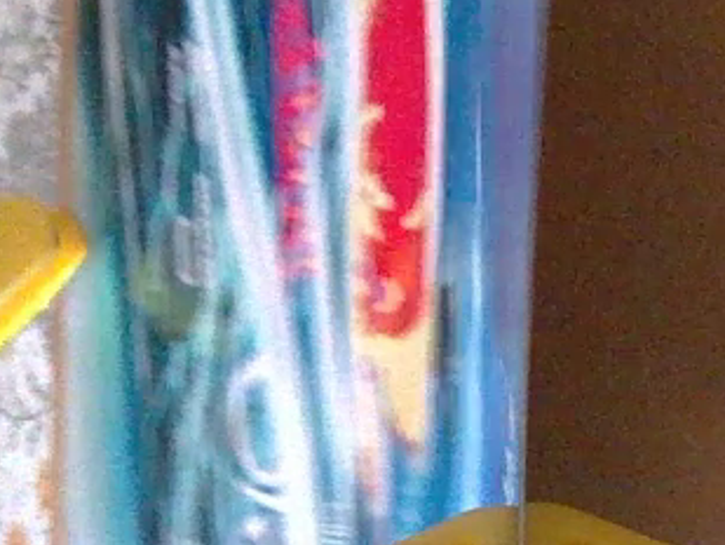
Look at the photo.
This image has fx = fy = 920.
**What depth would a depth sensor at the camera report for point (10, 231)?**
The depth of point (10, 231) is 23.5 centimetres.

**From the camera's point of view, how much farther is point (73, 102) than point (456, 132)?**
Relative to the camera, point (73, 102) is deeper than point (456, 132) by 17.3 centimetres.

**Is point (606, 88) further away from the camera than point (261, 313)? Yes or no?**
No.

**Please tell me whether point (270, 492) or point (587, 71) is farther from the camera.**
As for point (270, 492) and point (587, 71), the farther away is point (270, 492).

**What's the as-the-crow-flies distance from point (606, 88) to point (587, 71)?**
The vector from point (606, 88) to point (587, 71) has a length of 0.5 centimetres.

**What's the as-the-crow-flies distance from point (261, 313) to point (456, 132)?**
Between point (261, 313) and point (456, 132), the distance is 8.7 centimetres.

**How far is point (10, 231) away from point (73, 102)?**
Straight-line distance, point (10, 231) to point (73, 102): 11.5 centimetres.

